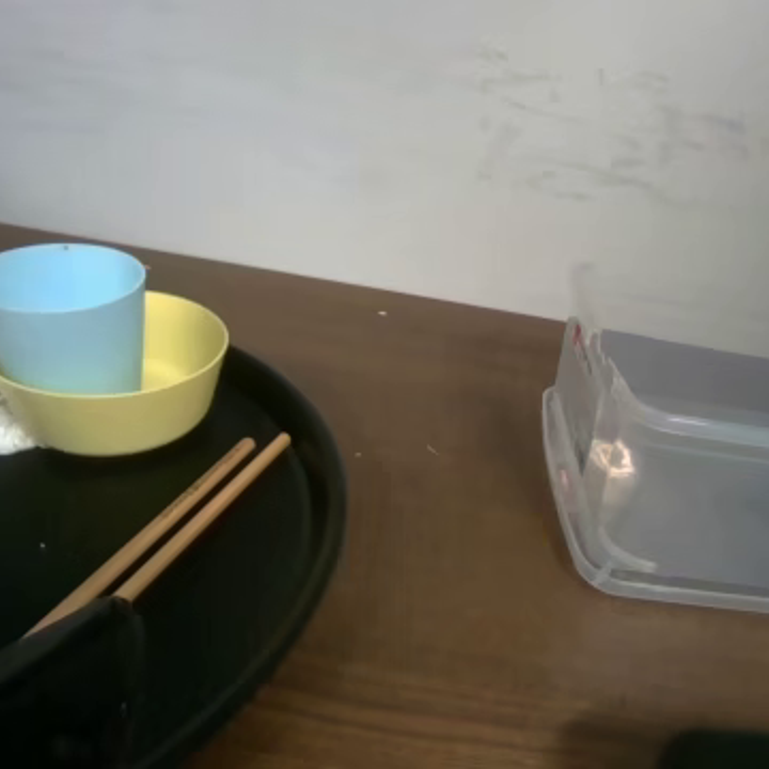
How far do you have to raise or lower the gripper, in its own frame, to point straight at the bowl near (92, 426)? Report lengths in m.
down: 0.088 meters
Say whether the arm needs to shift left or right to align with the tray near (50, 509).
left
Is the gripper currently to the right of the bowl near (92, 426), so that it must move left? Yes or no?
yes
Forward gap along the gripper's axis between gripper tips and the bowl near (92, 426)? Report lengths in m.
0.225 meters
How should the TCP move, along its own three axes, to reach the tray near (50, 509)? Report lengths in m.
left: 0.197 meters / down: 0.117 meters / forward: 0.196 meters
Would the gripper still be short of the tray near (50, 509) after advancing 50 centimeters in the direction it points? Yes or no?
no
